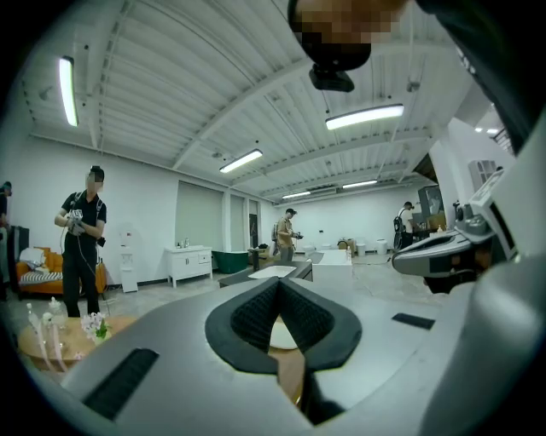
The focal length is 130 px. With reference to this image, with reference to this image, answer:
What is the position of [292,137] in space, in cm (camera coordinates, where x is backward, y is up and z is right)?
(-221.0, 149.2, 29.5)

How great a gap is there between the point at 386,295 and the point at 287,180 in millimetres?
3932

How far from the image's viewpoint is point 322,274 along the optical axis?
5.893 feet

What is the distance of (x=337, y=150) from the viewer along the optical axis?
7.793 ft

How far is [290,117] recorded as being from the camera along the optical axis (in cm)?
174.7

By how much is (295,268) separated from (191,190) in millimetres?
3411

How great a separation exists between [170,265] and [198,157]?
96.24 inches

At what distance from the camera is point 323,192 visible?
5.015m

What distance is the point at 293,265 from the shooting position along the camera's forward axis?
1.242 metres

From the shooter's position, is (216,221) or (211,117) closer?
(211,117)

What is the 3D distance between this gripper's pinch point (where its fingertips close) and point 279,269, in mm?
1194

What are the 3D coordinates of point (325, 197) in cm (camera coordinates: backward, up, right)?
(-505.4, 78.0, 199.7)

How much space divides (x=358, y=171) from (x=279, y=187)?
2820 millimetres

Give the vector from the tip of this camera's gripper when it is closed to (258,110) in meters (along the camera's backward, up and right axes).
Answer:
(-1.453, 1.605, -0.278)

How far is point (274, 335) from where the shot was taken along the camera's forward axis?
0.408m

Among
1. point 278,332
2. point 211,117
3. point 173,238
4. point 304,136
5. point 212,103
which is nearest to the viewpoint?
point 278,332

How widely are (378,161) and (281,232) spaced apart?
3.325 meters

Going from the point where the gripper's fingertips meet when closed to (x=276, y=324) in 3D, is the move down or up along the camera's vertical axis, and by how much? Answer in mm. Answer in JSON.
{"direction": "down", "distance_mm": 427}

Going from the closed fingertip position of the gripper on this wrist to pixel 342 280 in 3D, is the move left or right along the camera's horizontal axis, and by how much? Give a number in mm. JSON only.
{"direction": "right", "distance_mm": 955}

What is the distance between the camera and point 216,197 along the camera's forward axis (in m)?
3.820

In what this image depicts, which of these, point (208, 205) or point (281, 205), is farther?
point (281, 205)

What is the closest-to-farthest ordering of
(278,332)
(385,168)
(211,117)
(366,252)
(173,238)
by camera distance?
(278,332) < (211,117) < (173,238) < (385,168) < (366,252)

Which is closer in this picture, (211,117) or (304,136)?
(211,117)

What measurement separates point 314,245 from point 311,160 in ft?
12.583

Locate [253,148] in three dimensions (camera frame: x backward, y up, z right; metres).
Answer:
(-2.489, 1.414, -0.474)

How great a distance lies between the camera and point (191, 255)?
2.471 m

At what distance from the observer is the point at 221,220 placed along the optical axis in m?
3.897
